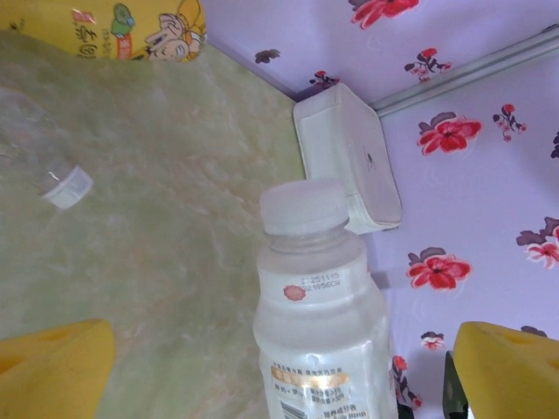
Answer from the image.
What's the range from the camera to the spot at (367,225) in cm? Say it as you would aloud. Answer: fifty-seven centimetres
I'd like the distance from the camera to the spot at (403,16). In cm, please. Say it as you would aloud. Answer: fifty-one centimetres
The spot at (23,185) — depth in cm? Say it as you would aloud. Answer: twenty-four centimetres
Nearer to camera: the spot at (228,39), or the spot at (252,399)? Answer: the spot at (252,399)
In this image, is the spot at (67,193) over 10 centimetres away from the camera? (yes/no) Answer: yes
In the actual world, the spot at (228,39) is how far from the spot at (23,185) in cm? Say it as you would aloud. Answer: thirty-five centimetres
how far between the spot at (367,225) and the spot at (216,160)
In cm, please. Say it as you would aloud. Answer: twenty-nine centimetres
How far away does the spot at (216,160) sit from the point where this was shot in cm? Say it as you would aloud. Answer: forty-two centimetres
